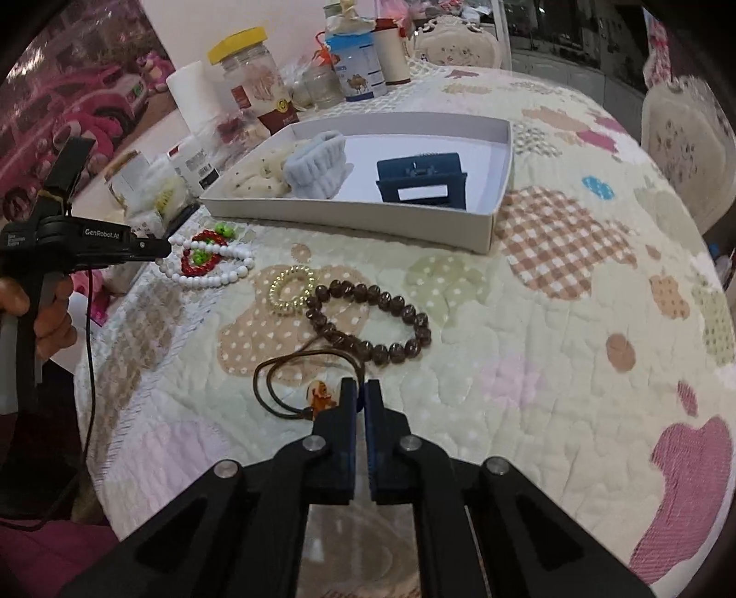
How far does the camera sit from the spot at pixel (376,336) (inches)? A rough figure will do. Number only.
7

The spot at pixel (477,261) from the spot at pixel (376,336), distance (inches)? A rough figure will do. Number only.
3

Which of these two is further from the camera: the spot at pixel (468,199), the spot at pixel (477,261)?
spot at pixel (468,199)

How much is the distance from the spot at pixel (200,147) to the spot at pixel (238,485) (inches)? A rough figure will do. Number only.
18

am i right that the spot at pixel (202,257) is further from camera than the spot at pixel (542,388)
Yes.

